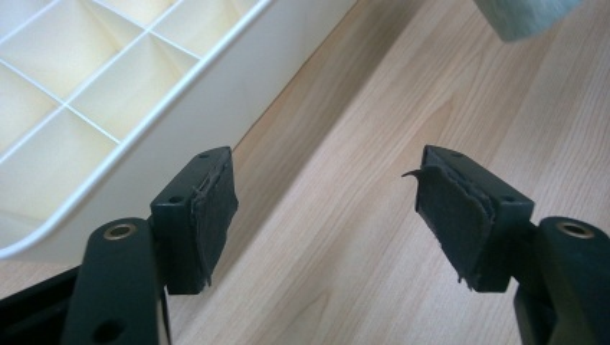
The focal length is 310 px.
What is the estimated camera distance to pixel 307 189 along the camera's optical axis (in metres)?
0.182

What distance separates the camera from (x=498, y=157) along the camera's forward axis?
7.41 inches

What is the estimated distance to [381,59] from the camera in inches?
8.66

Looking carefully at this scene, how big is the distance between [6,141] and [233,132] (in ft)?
0.468

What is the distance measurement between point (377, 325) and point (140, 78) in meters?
0.185

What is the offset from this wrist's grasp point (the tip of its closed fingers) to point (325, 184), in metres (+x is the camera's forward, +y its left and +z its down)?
(0.072, -0.002, 0.005)

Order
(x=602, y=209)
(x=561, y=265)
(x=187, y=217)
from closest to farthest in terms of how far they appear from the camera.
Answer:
(x=561, y=265), (x=187, y=217), (x=602, y=209)

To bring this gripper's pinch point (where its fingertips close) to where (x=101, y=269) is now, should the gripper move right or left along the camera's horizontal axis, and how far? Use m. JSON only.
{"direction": "left", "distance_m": 0.050}

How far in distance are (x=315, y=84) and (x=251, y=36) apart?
8.1 centimetres

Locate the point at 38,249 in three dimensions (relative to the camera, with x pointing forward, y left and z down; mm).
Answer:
(99, 85, 24)

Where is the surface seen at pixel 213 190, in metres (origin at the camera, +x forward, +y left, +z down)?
(0.088, 0.026, 0.005)

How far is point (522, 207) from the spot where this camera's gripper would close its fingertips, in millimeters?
62

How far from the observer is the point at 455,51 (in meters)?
0.222

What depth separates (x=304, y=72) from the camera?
0.217m

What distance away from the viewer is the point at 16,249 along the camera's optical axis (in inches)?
3.65

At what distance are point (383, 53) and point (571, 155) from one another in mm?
134

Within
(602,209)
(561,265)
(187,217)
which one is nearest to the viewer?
(561,265)

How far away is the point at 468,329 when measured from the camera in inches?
5.97

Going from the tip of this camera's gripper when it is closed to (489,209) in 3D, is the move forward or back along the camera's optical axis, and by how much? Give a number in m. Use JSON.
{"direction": "back", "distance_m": 0.051}

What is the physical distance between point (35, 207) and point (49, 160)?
0.088 feet

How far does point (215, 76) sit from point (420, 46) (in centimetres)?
16.1

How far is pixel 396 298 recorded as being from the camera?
0.158 meters

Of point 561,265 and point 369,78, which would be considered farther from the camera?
point 369,78

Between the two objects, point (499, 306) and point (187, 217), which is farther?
point (499, 306)

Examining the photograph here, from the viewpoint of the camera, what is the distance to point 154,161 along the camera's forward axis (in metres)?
0.126

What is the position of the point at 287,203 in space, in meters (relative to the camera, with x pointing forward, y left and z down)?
(0.179, 0.010, 0.018)

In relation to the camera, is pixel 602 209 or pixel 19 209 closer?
pixel 19 209
